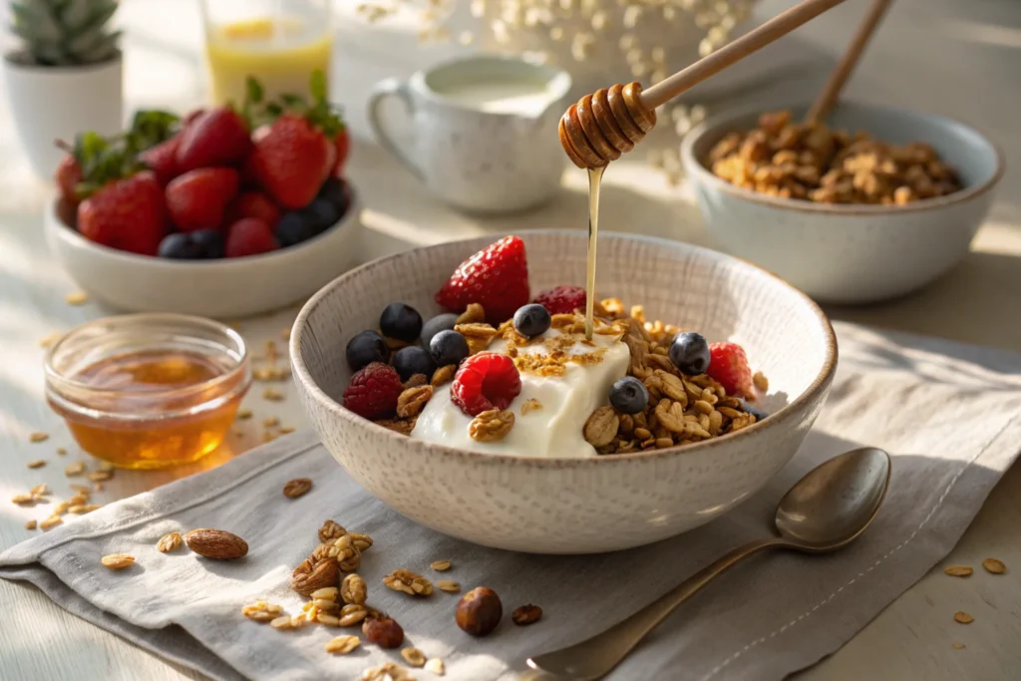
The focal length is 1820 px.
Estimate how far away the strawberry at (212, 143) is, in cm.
75.2
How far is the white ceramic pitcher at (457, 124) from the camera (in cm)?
82.1
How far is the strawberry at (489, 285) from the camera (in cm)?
63.2
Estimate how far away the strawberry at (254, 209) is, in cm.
75.5
